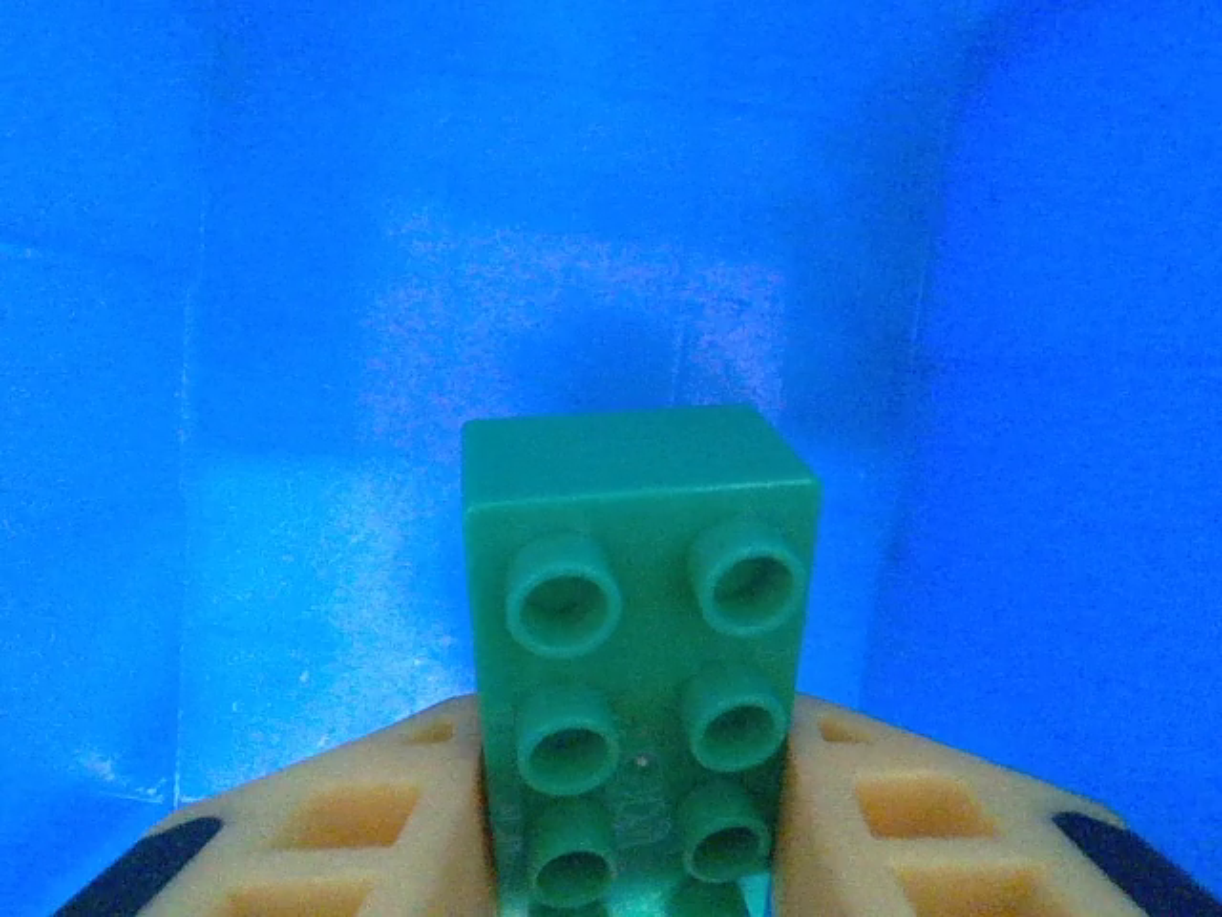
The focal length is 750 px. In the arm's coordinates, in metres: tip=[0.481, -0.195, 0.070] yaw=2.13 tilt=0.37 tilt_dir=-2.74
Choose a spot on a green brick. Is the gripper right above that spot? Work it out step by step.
Green brick: at (640, 554)
Where the gripper would land: (630, 741)
Gap right in the picture ≈ 0.000 m
Gap up in the picture ≈ 0.028 m
Picture right, in the arm's axes = (cos(yaw), sin(yaw)) = (cos(2.13), sin(2.13)) = (-0.531, 0.848)
Picture up, in the arm's axes = (-sin(yaw), cos(yaw)) = (-0.848, -0.531)
Move = gap right * picture right + gap up * picture up = 0.000 * (-0.531, 0.848) + 0.028 * (-0.848, -0.531) = (-0.024, -0.015) m
Target = tip + move = (0.481, -0.195) + (-0.024, -0.015) = (0.457, -0.210) m
Length of the move = sqrt((-0.024)^2 + (-0.015)^2) = 0.028 m
Lined up (within 0.02 m)? 0.028 >= 0.02, so no
